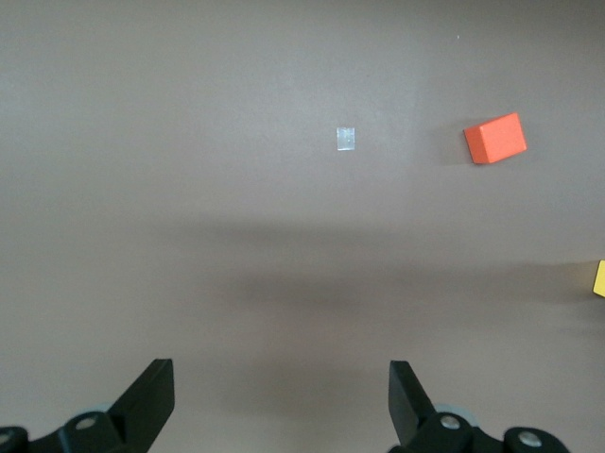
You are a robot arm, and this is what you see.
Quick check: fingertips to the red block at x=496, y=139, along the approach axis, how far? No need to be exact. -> 31 centimeters.
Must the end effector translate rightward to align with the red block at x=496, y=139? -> Yes.
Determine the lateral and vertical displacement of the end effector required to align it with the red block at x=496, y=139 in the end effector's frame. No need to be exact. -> Right 25 centimeters, up 15 centimeters.
